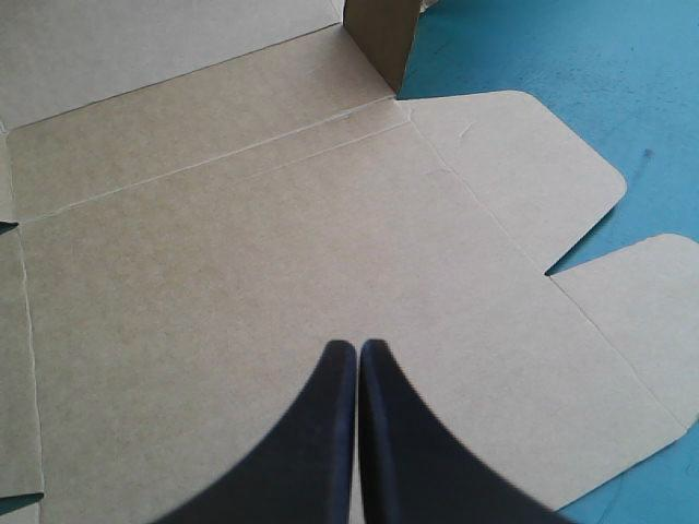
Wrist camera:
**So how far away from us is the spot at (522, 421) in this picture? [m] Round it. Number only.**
0.27

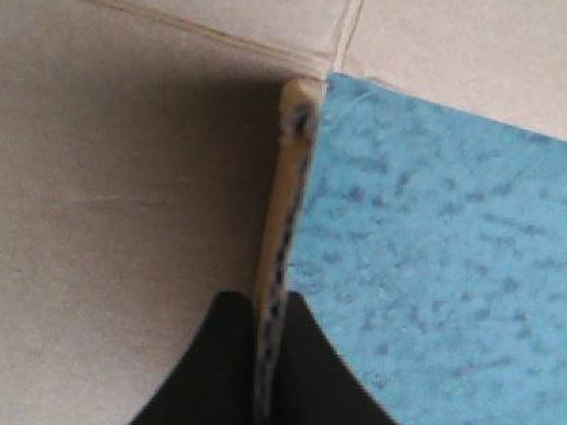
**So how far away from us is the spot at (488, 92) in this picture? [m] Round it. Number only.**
0.17

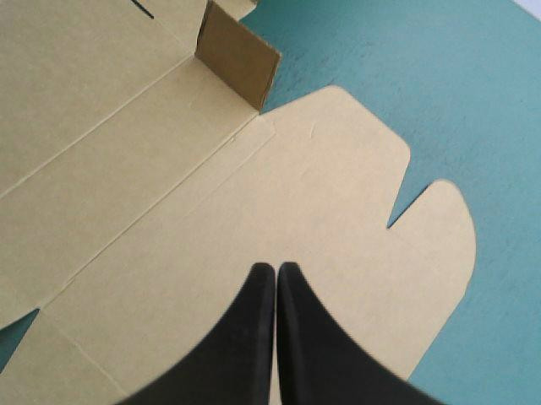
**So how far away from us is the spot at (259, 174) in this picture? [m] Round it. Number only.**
0.44

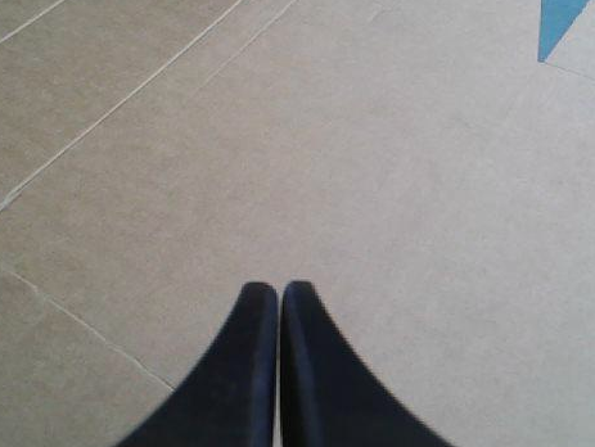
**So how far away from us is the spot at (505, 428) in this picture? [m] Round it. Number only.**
0.27

